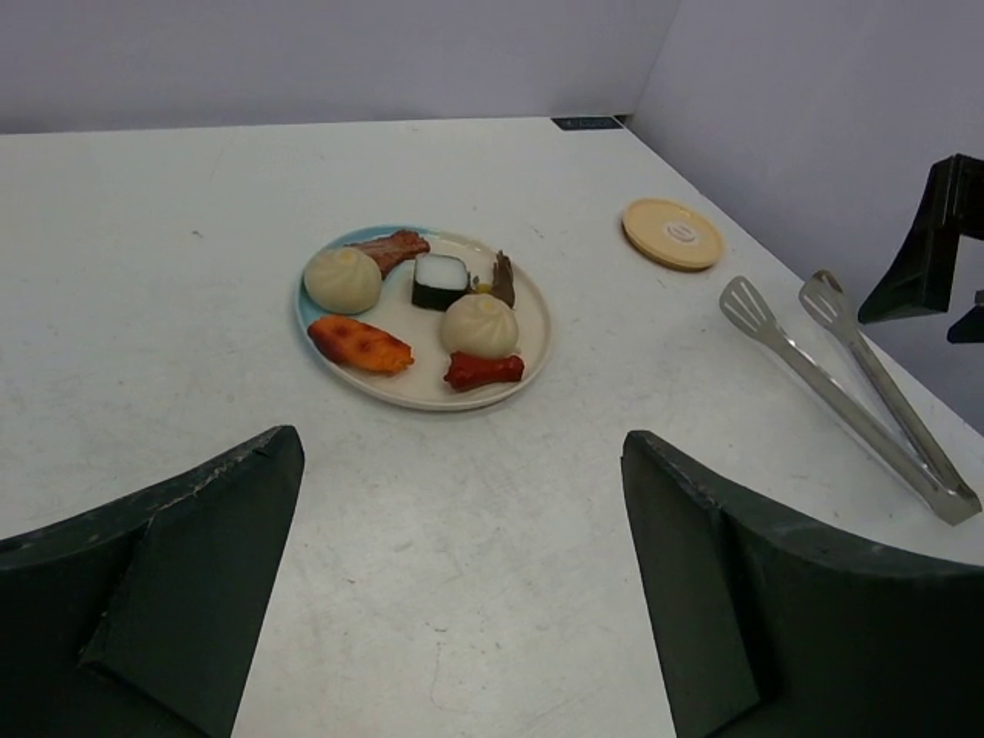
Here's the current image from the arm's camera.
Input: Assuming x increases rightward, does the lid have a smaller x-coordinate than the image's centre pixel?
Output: No.
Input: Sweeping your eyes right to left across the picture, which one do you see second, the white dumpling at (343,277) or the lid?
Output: The white dumpling.
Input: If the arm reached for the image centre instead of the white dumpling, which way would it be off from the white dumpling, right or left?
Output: Right.
